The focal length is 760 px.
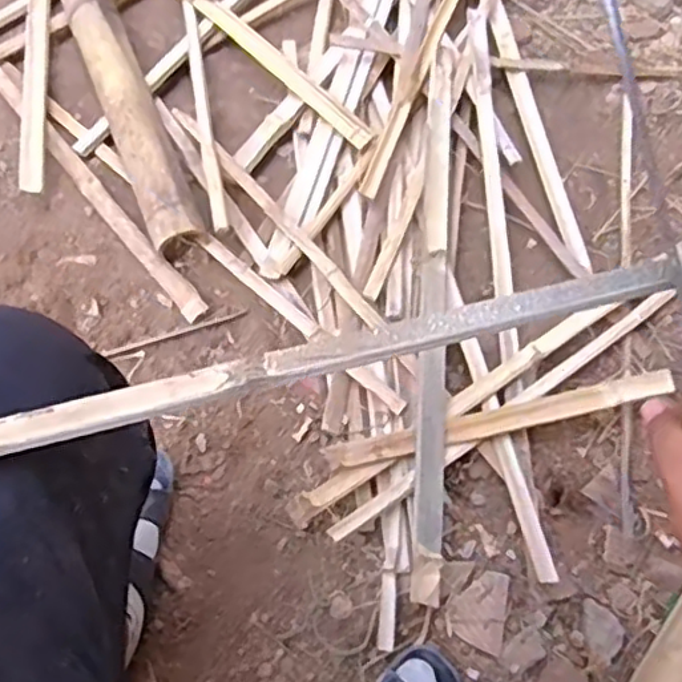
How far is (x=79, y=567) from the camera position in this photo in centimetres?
41.6

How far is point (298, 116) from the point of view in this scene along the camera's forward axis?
3.510ft

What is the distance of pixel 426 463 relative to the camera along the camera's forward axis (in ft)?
2.630

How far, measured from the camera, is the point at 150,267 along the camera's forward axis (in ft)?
3.124

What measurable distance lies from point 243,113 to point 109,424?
793 mm

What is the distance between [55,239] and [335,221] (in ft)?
1.185

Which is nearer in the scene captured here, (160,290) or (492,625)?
(492,625)

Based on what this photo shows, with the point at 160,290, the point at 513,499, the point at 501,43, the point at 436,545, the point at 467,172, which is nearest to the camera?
the point at 436,545

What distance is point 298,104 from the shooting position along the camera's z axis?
1.075 metres

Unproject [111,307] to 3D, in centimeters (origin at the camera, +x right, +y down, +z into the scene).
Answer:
(-28.4, -4.0, 93.4)

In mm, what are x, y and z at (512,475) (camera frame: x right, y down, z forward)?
(193, 152, 851)

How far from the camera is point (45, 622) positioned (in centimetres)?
39.8

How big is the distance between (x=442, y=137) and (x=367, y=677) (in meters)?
0.677

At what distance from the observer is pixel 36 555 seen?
0.394 metres

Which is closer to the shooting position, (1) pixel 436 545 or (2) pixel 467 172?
(1) pixel 436 545

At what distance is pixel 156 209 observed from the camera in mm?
921

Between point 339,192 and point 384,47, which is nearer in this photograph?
point 339,192

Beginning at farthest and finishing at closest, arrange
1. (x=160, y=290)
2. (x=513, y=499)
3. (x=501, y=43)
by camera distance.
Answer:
(x=501, y=43) > (x=160, y=290) > (x=513, y=499)

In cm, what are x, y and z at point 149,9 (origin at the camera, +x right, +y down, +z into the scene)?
(-29.3, -50.3, 116.6)

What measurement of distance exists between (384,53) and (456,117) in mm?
147

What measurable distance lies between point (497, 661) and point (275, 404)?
1.231ft

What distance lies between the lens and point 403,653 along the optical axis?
77.1 cm

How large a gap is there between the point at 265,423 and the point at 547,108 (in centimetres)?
68.7
